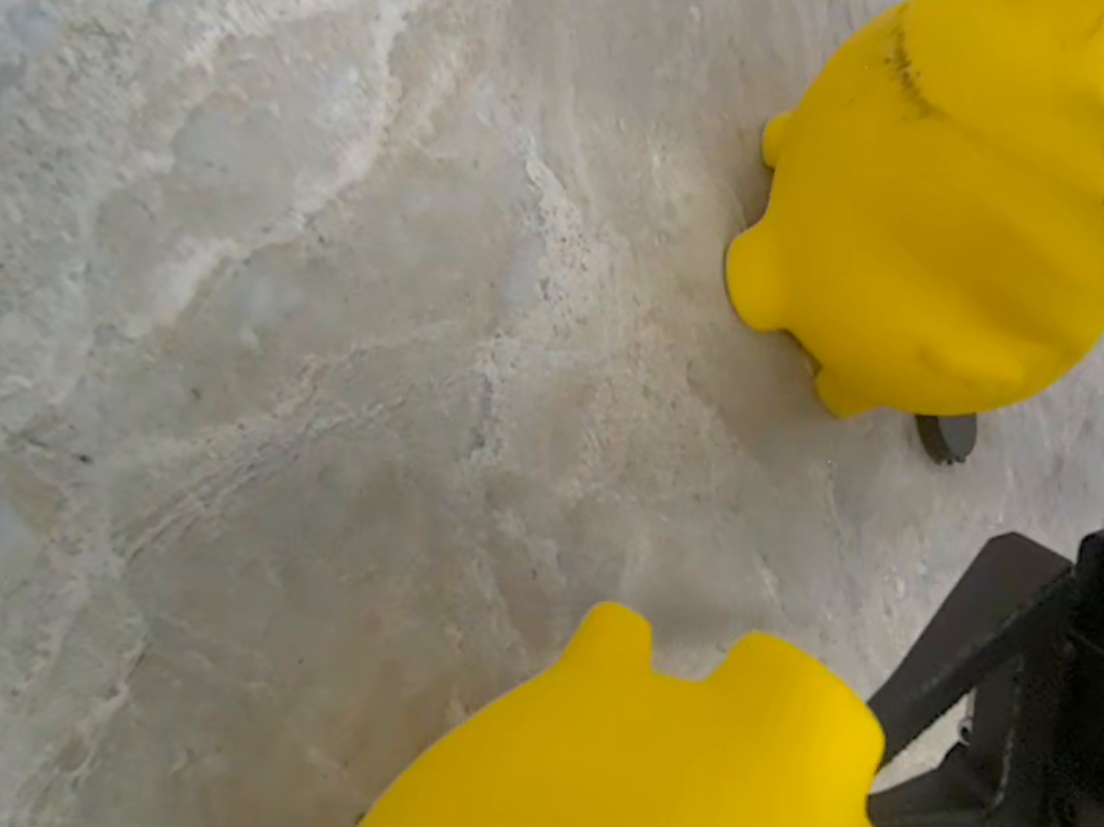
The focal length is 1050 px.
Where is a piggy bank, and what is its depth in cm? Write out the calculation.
Location: (967, 158)
Opposite edges: (879, 15), (1045, 386)
Size in the image = √((1045 - 879)² + (386 - 15)²) = 406 px
Physical size ≈ 10.3 cm
Depth = focal length × physical size / size in the image = 1050 × 10.3 / 406 = 26.6 cm
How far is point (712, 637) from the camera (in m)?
0.275
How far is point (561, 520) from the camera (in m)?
0.242
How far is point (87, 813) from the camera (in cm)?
16.2
